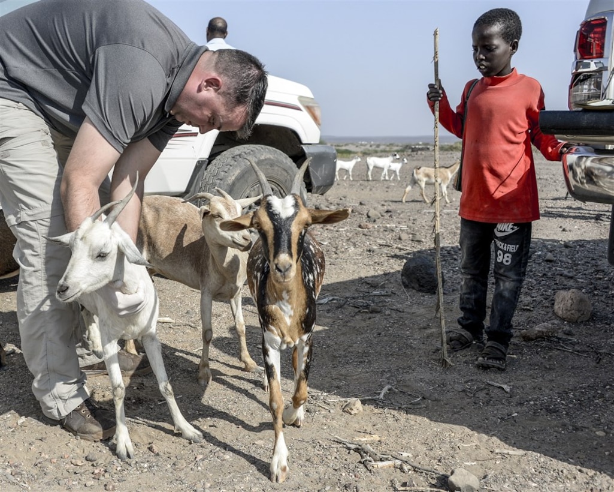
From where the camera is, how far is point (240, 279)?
5.18 m

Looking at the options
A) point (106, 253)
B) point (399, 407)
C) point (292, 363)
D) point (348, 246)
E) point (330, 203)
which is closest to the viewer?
point (106, 253)

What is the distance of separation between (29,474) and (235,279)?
6.87ft

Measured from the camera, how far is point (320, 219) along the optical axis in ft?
12.1

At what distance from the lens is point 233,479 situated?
349 centimetres

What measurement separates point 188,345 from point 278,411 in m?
2.02

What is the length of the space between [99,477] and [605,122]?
10.8 feet

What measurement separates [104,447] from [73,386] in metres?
0.42

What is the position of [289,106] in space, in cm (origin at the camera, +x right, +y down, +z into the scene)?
(-21, -161, 749)

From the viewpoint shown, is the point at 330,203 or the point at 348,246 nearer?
the point at 348,246

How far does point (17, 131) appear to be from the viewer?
11.8 feet

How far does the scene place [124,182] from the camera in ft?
13.1

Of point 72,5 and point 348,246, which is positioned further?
point 348,246

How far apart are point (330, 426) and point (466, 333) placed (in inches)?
64.7

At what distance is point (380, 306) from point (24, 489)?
3652mm

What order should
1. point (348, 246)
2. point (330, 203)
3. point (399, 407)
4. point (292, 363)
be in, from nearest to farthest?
1. point (399, 407)
2. point (292, 363)
3. point (348, 246)
4. point (330, 203)

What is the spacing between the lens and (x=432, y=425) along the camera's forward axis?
13.2 ft

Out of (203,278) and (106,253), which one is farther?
(203,278)

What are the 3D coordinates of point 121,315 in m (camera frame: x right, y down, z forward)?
(-1.08, 0.40, 3.76)

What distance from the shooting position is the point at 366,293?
6.67 meters

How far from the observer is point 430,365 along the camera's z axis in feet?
16.2

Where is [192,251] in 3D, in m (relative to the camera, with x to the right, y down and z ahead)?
(-0.98, 0.05, 5.52)

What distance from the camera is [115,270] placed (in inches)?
143
